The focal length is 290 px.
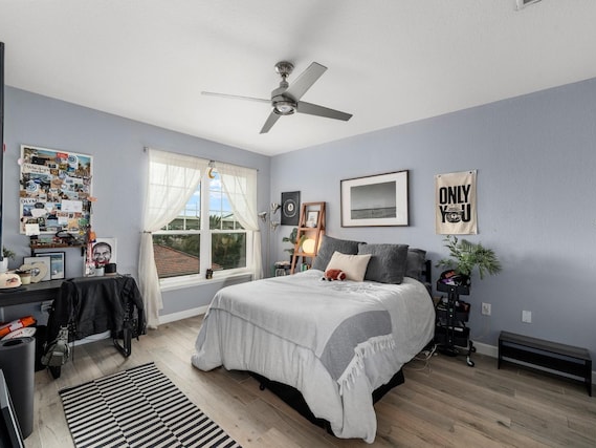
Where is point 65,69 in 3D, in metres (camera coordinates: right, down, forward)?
(-1.93, -1.28, 2.39)

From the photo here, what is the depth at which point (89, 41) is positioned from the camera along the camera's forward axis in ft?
6.66

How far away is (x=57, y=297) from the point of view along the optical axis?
7.93 feet

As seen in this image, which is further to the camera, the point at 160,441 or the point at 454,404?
the point at 454,404

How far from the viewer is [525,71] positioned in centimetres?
237

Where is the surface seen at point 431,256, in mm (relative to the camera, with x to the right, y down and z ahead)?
(1550, 378, 3328)

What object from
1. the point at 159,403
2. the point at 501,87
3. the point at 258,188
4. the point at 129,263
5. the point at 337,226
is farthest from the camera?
the point at 258,188

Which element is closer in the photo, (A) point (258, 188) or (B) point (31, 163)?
(B) point (31, 163)

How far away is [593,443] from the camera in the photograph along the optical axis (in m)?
1.74

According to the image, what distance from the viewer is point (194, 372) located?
2524 mm

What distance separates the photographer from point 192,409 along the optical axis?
2017 millimetres

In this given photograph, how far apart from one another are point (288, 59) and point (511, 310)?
310 centimetres

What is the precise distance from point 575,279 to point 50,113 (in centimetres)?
522

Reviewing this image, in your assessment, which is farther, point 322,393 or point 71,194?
point 71,194

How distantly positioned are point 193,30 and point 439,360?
347cm

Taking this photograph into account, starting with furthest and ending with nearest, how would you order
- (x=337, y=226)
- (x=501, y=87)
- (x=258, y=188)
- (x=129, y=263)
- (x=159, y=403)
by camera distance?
(x=258, y=188) → (x=337, y=226) → (x=129, y=263) → (x=501, y=87) → (x=159, y=403)

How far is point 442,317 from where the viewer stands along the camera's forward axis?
3.02 meters

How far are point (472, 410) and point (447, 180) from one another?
220 cm

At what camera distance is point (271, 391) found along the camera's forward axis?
2229 mm

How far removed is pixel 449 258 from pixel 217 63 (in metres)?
2.99

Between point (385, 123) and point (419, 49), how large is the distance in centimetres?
151

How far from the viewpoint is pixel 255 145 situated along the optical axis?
455 cm

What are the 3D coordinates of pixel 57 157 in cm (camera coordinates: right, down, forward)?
(-245, -67, 292)
